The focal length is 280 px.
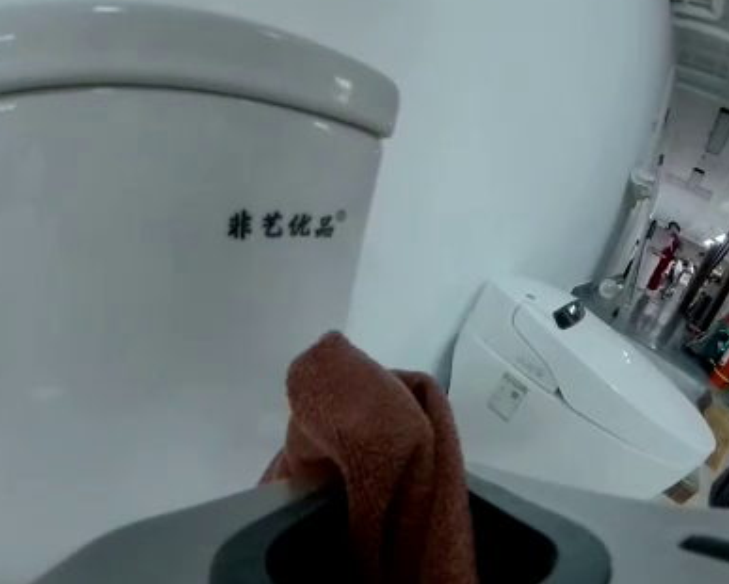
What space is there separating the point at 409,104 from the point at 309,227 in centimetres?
33.1

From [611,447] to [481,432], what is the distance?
298 millimetres

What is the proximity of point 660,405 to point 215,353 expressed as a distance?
72.2 cm

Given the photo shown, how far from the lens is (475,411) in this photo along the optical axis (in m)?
0.602

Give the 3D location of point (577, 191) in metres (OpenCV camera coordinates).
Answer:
(0.752, -0.392, 0.845)

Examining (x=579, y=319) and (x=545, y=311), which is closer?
(x=545, y=311)

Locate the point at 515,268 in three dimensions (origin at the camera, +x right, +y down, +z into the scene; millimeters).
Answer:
(446, -79, 778)

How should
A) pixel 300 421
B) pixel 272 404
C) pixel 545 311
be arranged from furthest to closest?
pixel 545 311 → pixel 272 404 → pixel 300 421

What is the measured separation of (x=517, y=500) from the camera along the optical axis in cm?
5.9

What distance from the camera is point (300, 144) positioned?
98mm

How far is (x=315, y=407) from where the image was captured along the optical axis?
8.1 centimetres

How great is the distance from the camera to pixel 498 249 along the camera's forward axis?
661 mm

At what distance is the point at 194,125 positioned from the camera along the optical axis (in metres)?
0.076

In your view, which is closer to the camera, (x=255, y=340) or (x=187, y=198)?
(x=187, y=198)

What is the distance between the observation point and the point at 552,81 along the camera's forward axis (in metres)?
0.494

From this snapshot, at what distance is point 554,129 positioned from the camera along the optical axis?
0.580 metres

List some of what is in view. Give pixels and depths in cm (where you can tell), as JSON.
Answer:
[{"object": "tank", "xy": [53, 266]}, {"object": "cloth", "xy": [379, 473], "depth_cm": 7.1}]

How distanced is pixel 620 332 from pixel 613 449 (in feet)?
4.650
